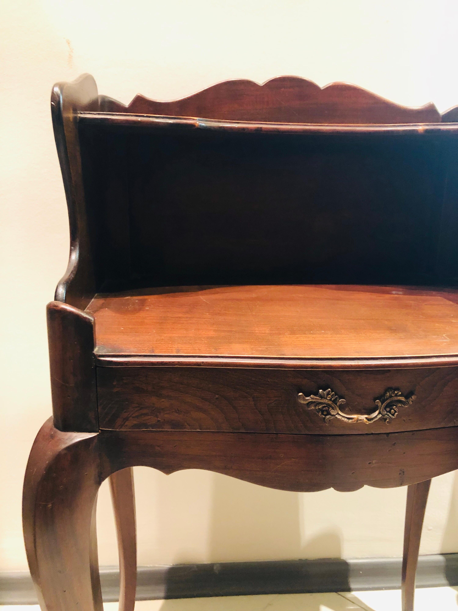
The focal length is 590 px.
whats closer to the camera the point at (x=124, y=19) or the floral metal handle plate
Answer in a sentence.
The floral metal handle plate is closest.
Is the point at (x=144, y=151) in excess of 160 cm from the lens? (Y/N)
N
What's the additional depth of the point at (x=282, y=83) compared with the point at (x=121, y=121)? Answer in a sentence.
The point at (x=282, y=83) is farther by 17.8 cm.
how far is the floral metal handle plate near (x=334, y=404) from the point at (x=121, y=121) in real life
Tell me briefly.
Straight line: 37.2 cm.
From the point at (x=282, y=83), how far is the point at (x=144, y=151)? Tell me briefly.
~21.2 cm
